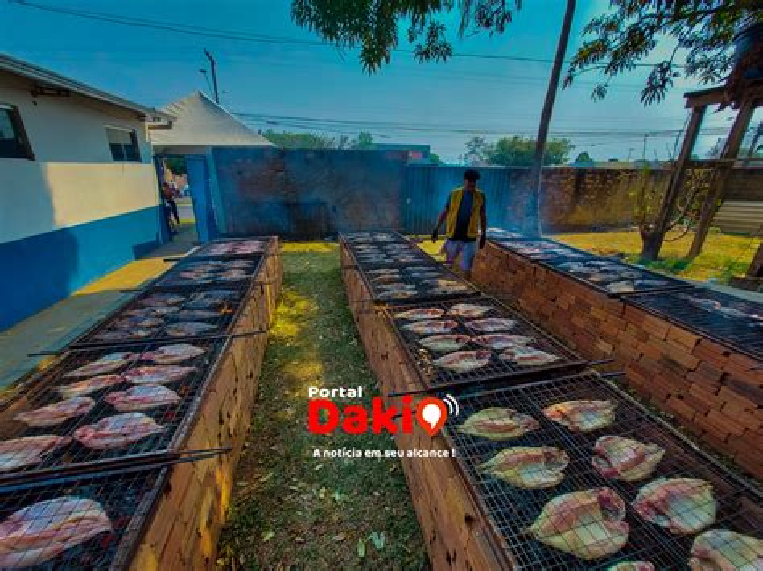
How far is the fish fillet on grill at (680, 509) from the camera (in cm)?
145.9
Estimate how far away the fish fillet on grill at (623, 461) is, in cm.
168.2
